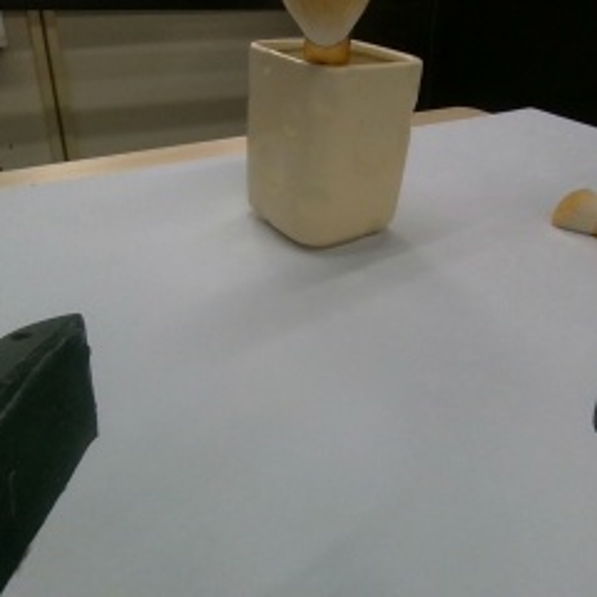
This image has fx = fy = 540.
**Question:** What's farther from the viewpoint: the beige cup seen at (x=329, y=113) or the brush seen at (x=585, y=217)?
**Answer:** brush

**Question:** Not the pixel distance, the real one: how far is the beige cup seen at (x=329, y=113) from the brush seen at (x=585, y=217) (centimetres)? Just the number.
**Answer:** 21.0

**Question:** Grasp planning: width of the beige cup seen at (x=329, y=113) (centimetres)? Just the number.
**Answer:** 9.5

